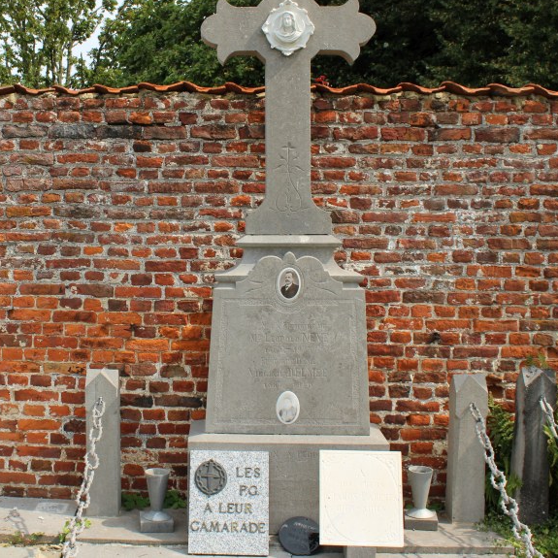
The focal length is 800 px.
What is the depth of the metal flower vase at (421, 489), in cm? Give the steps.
Edges: (420, 465), (419, 519)
Actual size ≈ 33.2 cm
Size in pixels = sqrt((420 - 419)^2 + (519 - 465)^2) = 54 px
Depth = focal length * actual size / size in pixels = 800 * 33.2 / 54 = 491.9 cm
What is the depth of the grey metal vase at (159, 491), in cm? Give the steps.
Edges: (157, 467), (158, 521)
Actual size ≈ 32.9 cm
Size in pixels = sqrt((158 - 157)^2 + (521 - 467)^2) = 54 px
Depth = focal length * actual size / size in pixels = 800 * 32.9 / 54 = 487.4 cm
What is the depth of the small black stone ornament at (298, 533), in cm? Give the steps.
Edges: (277, 536), (319, 536)
Actual size ≈ 23.3 cm
Size in pixels = 319 - 277 = 42 px
Depth = focal length * actual size / size in pixels = 800 * 23.3 / 42 = 443.8 cm
